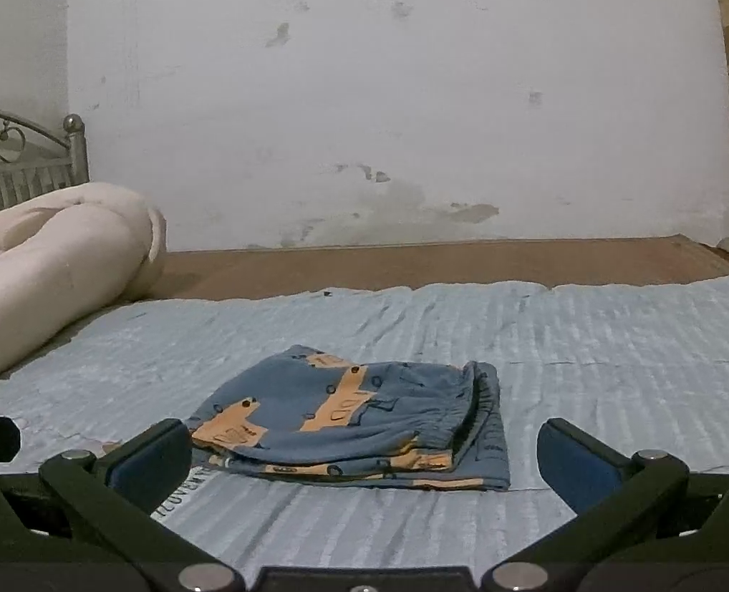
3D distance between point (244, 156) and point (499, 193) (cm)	82
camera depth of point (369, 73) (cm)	150
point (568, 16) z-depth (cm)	130
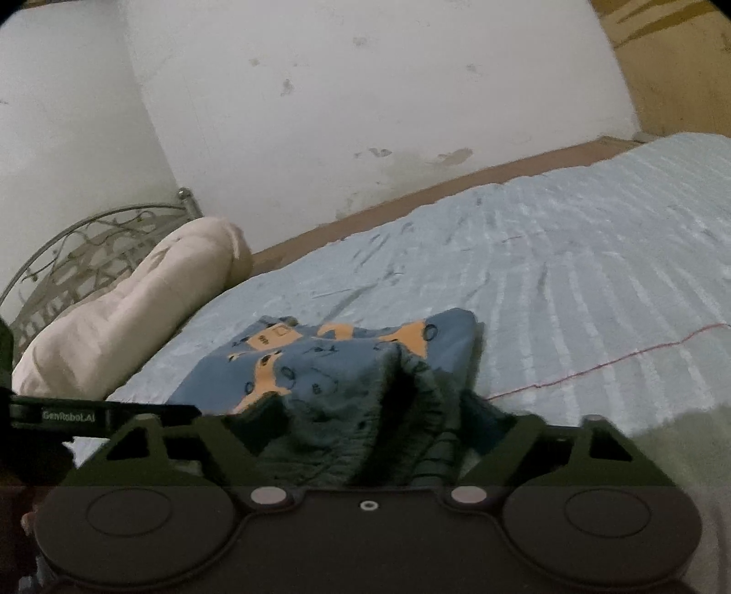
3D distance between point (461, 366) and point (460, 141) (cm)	128
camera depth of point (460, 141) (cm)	119
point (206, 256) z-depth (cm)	89
